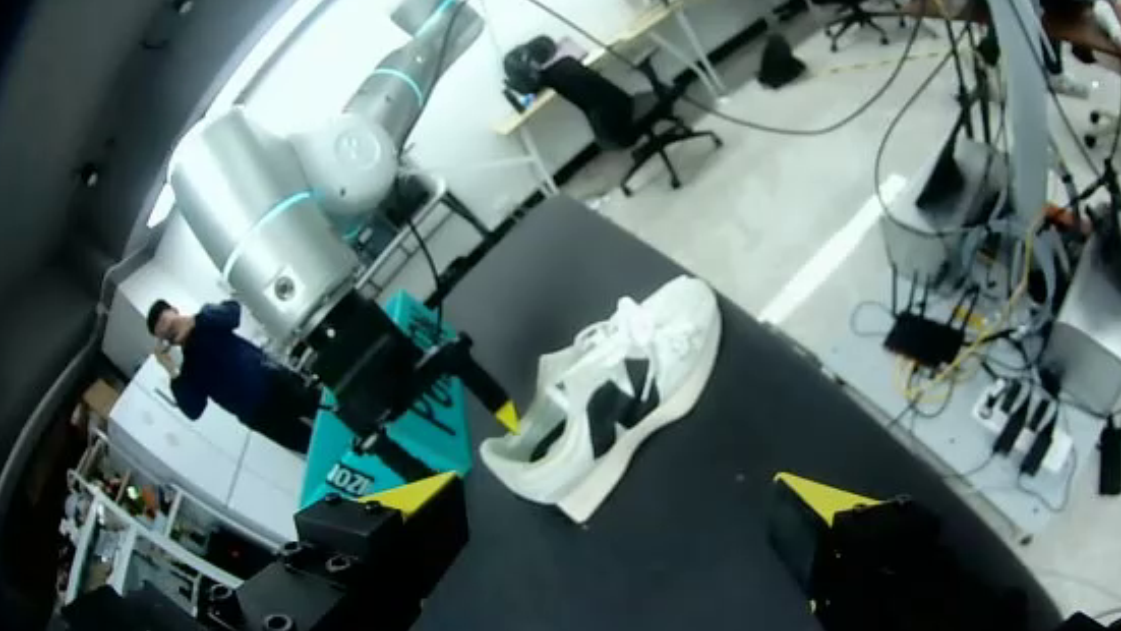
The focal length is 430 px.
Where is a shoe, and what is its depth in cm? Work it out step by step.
Location: (633, 371)
Endpoints: (515, 491), (707, 287)
Size in pixels = √((707 − 515)² + (491 − 287)²) = 280 px
Actual size ≈ 27.8 cm
Distance = focal length × actual size / size in pixels = 430 × 27.8 / 280 = 42.7 cm
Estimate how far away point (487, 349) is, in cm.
74.8
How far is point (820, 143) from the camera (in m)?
1.82
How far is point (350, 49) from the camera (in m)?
2.22
